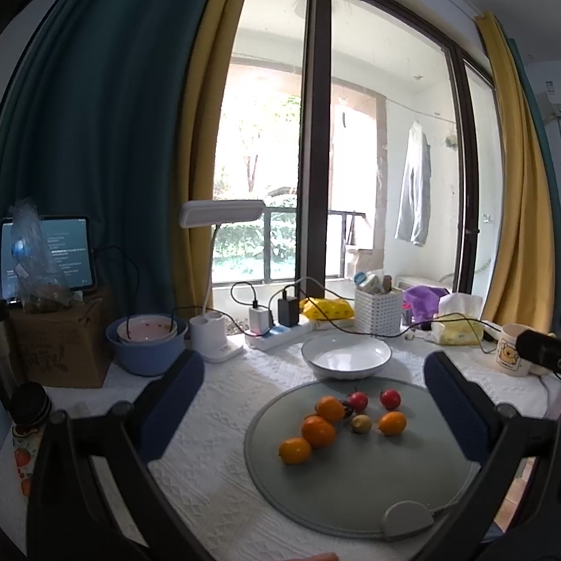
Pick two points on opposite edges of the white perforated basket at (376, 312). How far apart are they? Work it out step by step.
Real size ≈ 11.7 cm
Edge pixels: (354, 312), (401, 312)
Size in the image = 401 - 354 = 47 px
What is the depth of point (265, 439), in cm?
29.2
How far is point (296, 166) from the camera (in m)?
0.767
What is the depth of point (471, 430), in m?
0.065
